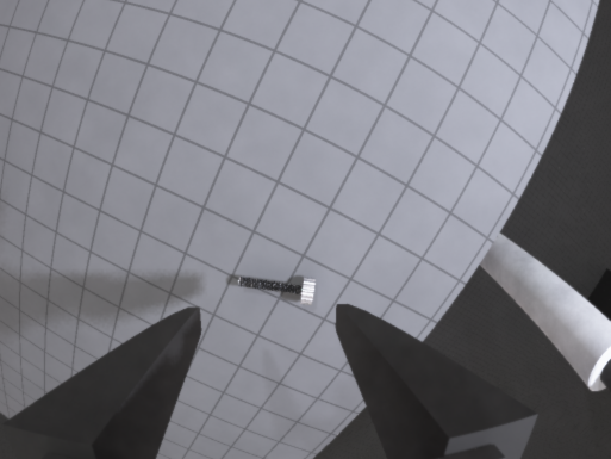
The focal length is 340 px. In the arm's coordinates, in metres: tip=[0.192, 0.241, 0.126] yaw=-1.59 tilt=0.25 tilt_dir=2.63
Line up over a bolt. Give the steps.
Bolt: pixel (301, 290)
Spot straight below the gripper: (284, 236)
Error right in the image ≈ 0.016 m
Error up in the image ≈ -0.042 m
Image right, in the arm's axes = (cos(yaw), sin(yaw)) = (cos(-1.59), sin(-1.59)) = (-0.019, -1.000)
Image up, in the arm's axes = (-sin(yaw), cos(yaw)) = (1.000, -0.019)
Move = error right × image right + error up × image up = 0.016 × (-0.019, -1.000) + (-0.042) × (1.000, -0.019) = (-0.042, -0.015) m
Goal = tip + move = (0.192, 0.241) + (-0.042, -0.015) = (0.150, 0.226) m
Length of the move = √((-0.042)² + (-0.015)²) = 0.045 m
Already lined up (within 0.02 m)? 0.045 ≥ 0.02, so no
